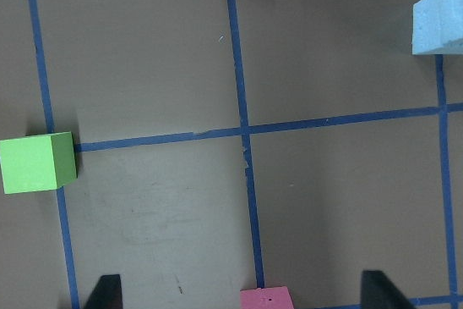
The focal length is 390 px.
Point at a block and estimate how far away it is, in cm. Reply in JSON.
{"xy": [38, 163], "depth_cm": 42.9}
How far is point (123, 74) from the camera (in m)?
0.480
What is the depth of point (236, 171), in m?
0.485
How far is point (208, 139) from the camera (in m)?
0.483
